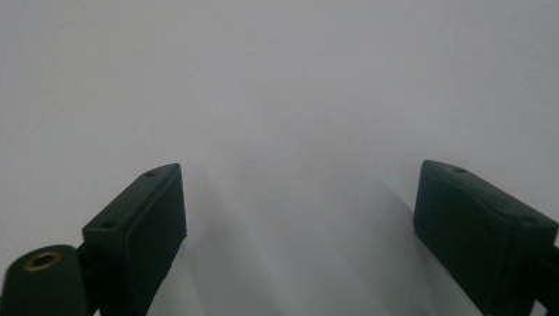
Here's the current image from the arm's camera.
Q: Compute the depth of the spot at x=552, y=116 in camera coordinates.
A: 0.125 m
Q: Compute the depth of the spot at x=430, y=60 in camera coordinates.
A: 0.144 m
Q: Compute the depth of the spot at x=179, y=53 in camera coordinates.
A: 0.158 m
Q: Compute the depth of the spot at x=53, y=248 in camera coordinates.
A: 0.062 m
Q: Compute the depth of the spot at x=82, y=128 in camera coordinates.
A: 0.138 m
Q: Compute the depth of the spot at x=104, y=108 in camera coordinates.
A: 0.144 m
